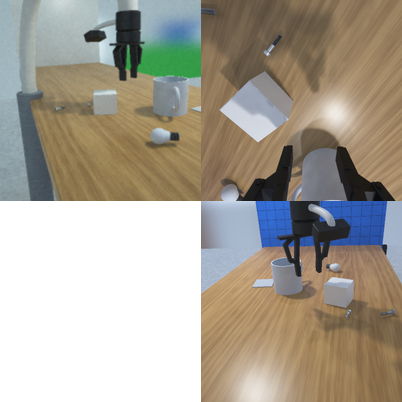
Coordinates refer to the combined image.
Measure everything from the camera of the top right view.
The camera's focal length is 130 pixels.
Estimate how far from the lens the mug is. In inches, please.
Somewhere near 7.3 inches.
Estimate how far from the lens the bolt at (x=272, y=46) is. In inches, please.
Somewhere near 6.5 inches.
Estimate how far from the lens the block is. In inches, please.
Somewhere near 5.8 inches.
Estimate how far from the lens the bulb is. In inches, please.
Somewhere near 10.2 inches.
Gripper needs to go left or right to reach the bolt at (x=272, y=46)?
Left, as far as I can tell.
